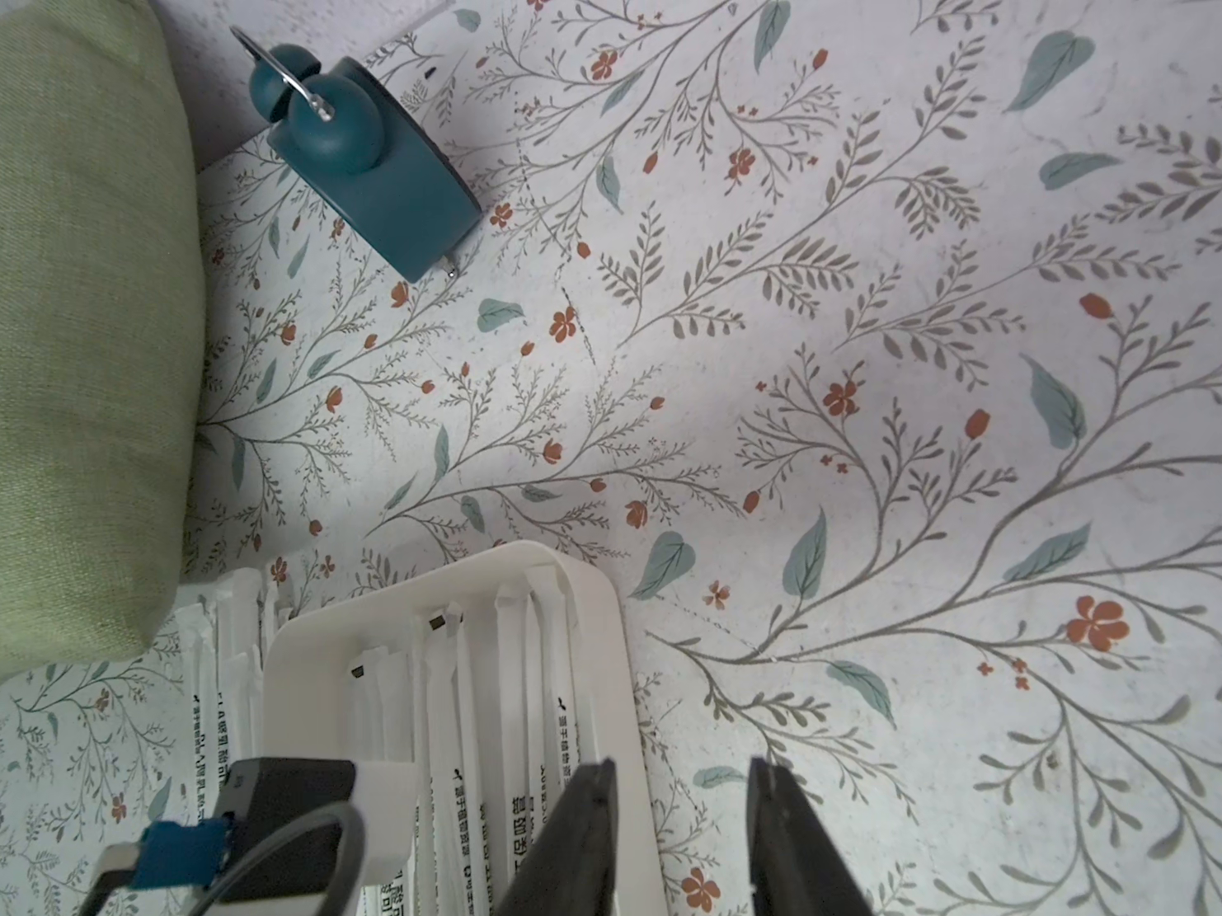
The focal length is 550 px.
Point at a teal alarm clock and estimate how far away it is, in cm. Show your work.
Position in the image: (375, 172)
Edges: (304, 179), (392, 96)
Apparent size = √((392 - 304)² + (179 - 96)²) = 121 px
True size ≈ 5.4 cm
Depth = focal length · true size / apparent size = 550 · 5.4 / 121 = 24.5 cm
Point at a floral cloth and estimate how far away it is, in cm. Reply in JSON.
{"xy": [1007, 429], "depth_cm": 19.1}
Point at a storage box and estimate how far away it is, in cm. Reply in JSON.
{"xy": [442, 593], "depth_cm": 26.2}
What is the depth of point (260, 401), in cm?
38.0
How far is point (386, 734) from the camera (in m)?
0.277
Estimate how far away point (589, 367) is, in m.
0.270
